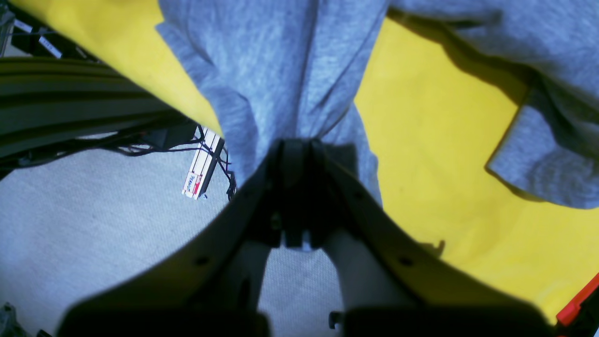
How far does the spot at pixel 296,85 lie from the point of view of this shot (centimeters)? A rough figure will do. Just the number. 12
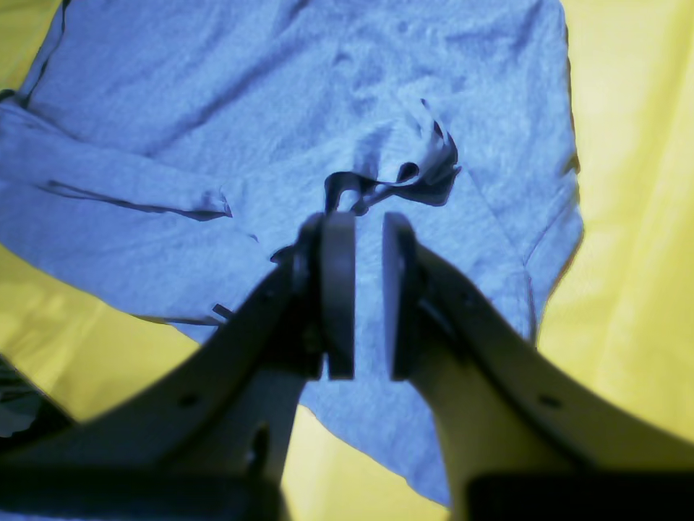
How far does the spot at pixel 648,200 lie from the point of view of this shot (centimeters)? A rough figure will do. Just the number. 21
